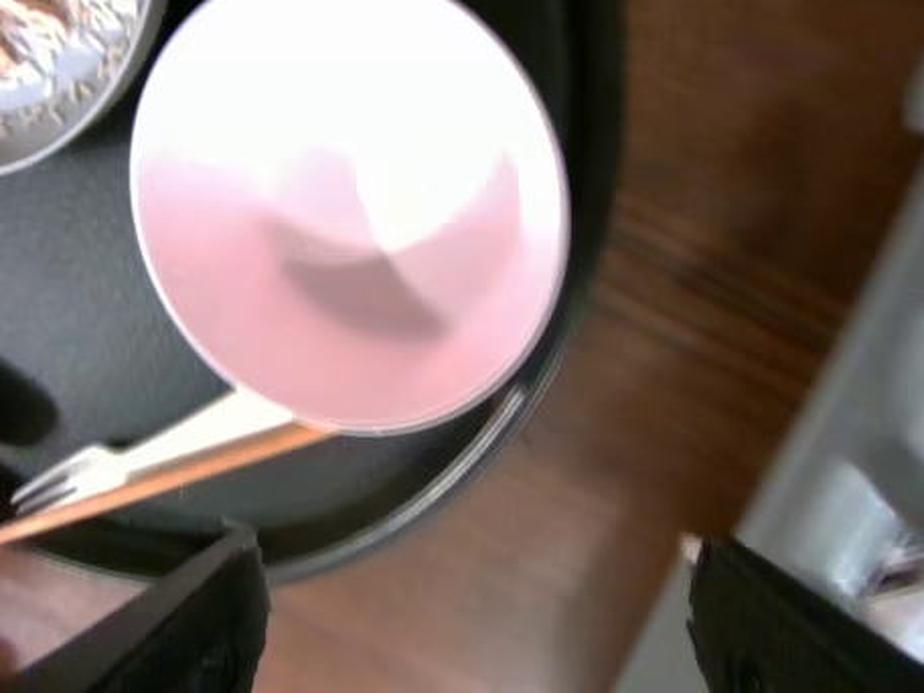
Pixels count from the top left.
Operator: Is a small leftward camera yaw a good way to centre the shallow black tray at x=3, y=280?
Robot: yes
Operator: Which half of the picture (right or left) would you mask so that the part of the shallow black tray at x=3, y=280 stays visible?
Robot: right
